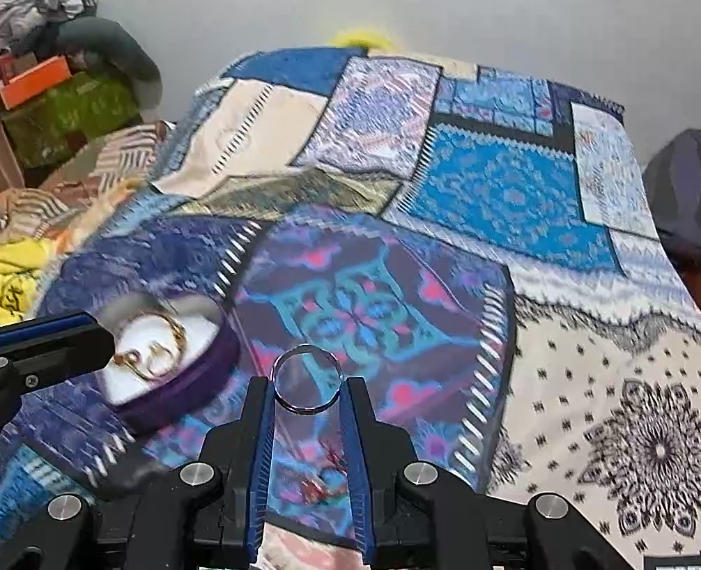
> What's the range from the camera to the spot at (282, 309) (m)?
Approximately 0.294 m.
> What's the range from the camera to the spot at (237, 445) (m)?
Approximately 0.086 m.
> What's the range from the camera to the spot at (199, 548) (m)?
Approximately 0.062 m.
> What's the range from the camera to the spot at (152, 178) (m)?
Approximately 0.579 m.
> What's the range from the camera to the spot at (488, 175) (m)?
Approximately 0.546 m.
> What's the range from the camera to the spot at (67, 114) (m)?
Approximately 1.254 m.
